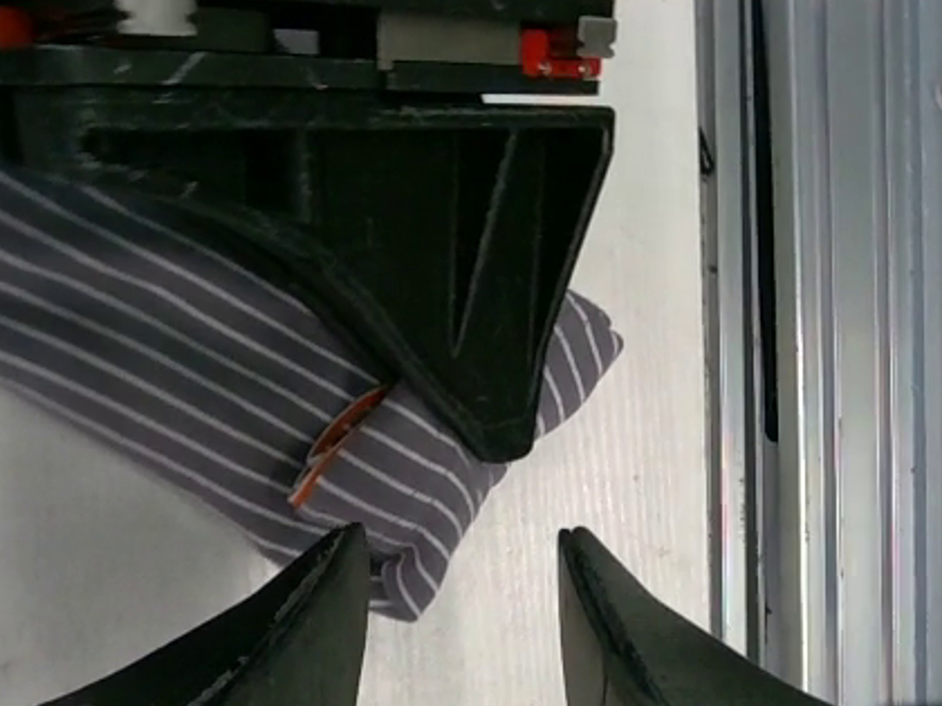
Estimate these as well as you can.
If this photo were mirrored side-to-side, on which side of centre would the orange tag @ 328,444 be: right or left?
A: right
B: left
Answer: A
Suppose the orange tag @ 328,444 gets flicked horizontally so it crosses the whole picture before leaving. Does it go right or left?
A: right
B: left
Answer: A
